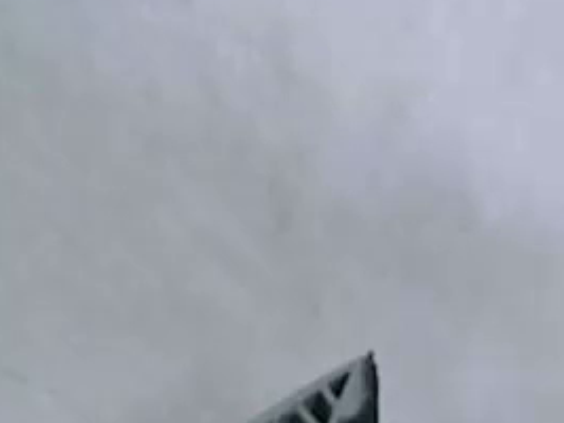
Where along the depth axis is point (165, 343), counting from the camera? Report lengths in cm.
14.9 cm

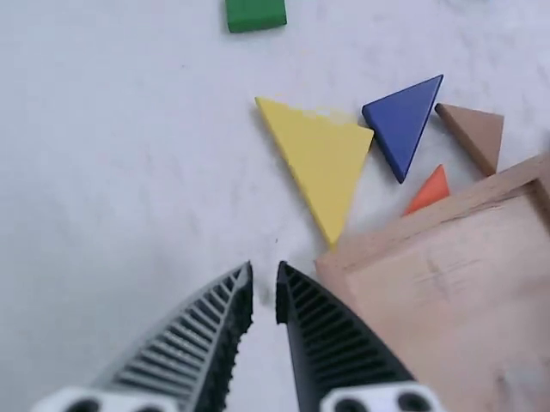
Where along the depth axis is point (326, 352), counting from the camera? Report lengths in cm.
9.4 cm

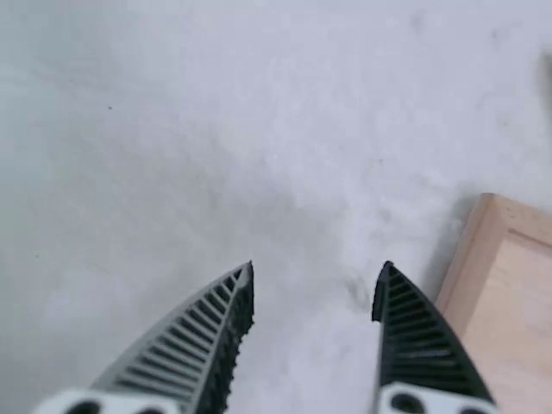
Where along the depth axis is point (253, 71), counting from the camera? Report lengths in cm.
14.1 cm

